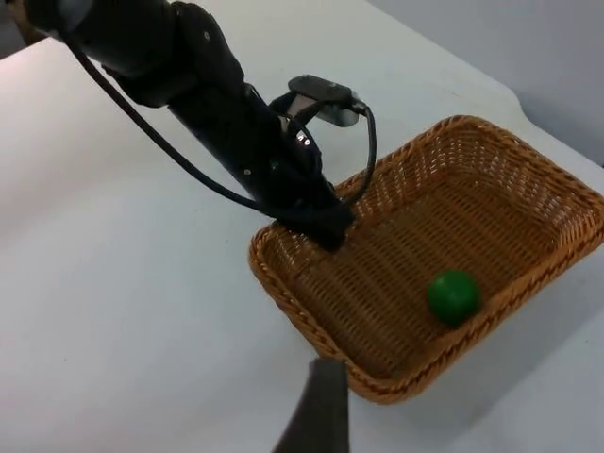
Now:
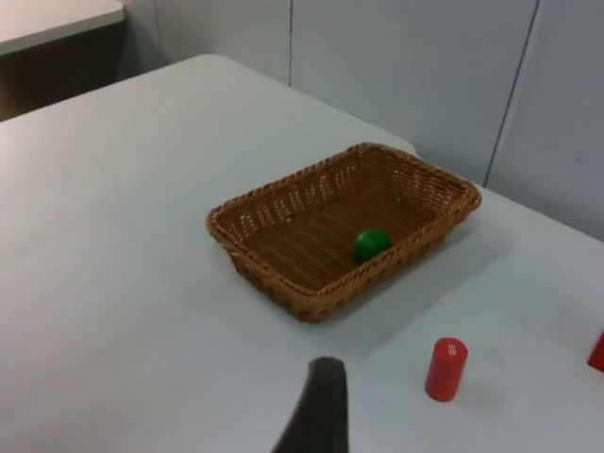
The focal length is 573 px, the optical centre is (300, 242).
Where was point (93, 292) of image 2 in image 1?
[118, 333]
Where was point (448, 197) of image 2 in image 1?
[566, 208]
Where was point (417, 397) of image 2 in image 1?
out of view
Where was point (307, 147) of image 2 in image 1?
[378, 101]
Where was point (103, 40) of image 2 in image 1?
out of view
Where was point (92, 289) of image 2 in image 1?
[116, 329]
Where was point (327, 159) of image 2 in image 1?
[407, 147]
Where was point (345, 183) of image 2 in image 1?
[428, 171]
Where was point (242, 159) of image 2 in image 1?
hidden
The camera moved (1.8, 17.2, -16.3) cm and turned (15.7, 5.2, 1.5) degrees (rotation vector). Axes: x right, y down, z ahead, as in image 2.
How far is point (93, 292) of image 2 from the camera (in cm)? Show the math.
In image 1: (118, 333)
Lens distortion: small
Without the rotation = (118, 333) rotated by (-15.7, -5.2, -1.5) degrees = (44, 519)
Disparity in y = 519 − 292 = 227 px
Pixels from centre = 519 − 242 = 277 px
Depth = (focal length × move down − pixels from centre × move ahead) / disparity = (573 × 17.2 − 277 × (-16.3)) / 227 = (9855.6 − (-4515.1)) / 227 = 14370.7 / 227 = 63.3 cm
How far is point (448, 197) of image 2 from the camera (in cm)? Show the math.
In image 1: (566, 208)
Lens distortion: small
Without the rotation = (566, 208) rotated by (-15.7, -5.2, -1.5) degrees = (511, 359)
Disparity in y = 359 − 197 = 162 px
Pixels from centre = 359 − 242 = 117 px
Depth = (focal length × move down − pixels from centre × move ahead) / disparity = (573 × 17.2 − 117 × (-16.3)) / 162 = (9855.6 − (-1907.1)) / 162 = 11762.7 / 162 = 72.6 cm
